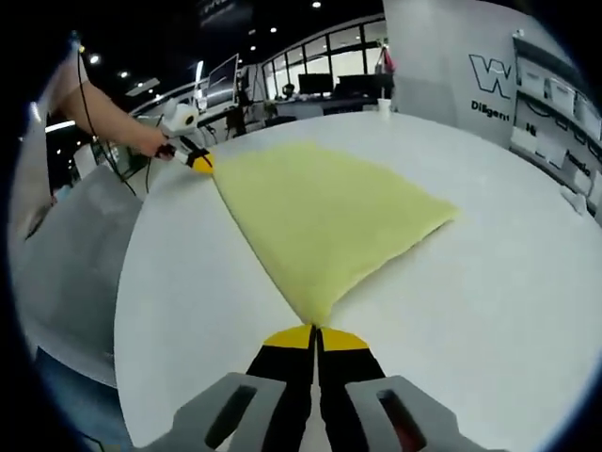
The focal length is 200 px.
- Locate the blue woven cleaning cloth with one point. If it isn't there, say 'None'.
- None
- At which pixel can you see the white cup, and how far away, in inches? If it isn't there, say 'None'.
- column 382, row 106, 31.0 in
